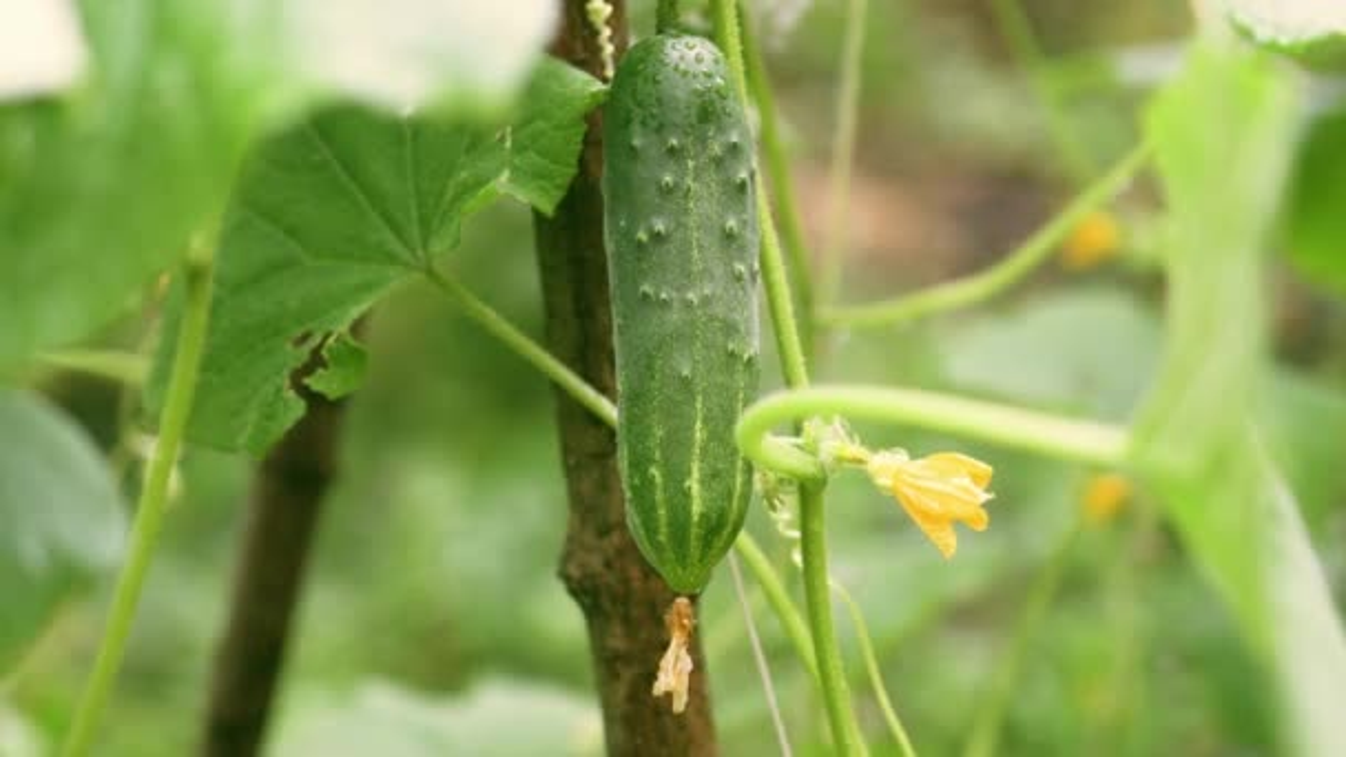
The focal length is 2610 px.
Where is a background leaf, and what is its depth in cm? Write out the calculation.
Pixel: (355, 237)
Opposite edges: (151, 406), (563, 65)
Apparent size = √((563 − 151)² + (406 − 65)²) = 535 px
Real size ≈ 11.0 cm
Distance = focal length × real size ÷ apparent size = 2610 × 11.0 ÷ 535 = 53.7 cm
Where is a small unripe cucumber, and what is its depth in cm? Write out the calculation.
Pixel: (682, 299)
Opposite edges: (674, 38), (687, 592)
Apparent size = √((687 − 674)² + (592 − 38)²) = 554 px
Real size ≈ 11.0 cm
Distance = focal length × real size ÷ apparent size = 2610 × 11.0 ÷ 554 = 51.8 cm
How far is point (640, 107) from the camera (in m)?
0.521
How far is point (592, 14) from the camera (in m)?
0.541
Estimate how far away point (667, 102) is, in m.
0.518
